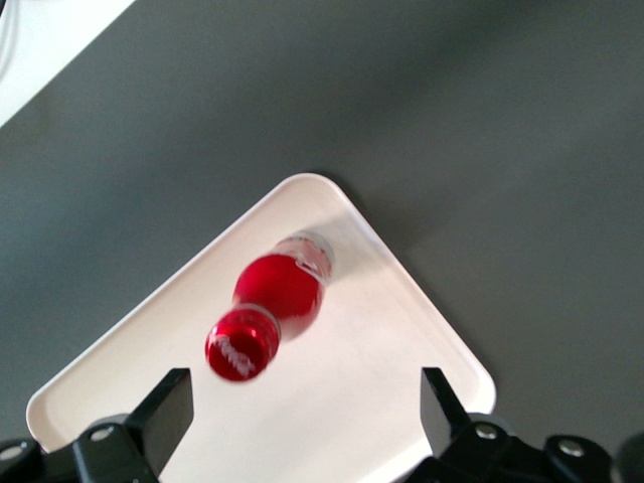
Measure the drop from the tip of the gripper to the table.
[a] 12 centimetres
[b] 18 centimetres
b
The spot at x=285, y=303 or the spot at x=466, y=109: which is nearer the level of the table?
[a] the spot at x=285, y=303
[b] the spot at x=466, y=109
b
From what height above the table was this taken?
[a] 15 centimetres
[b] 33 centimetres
b
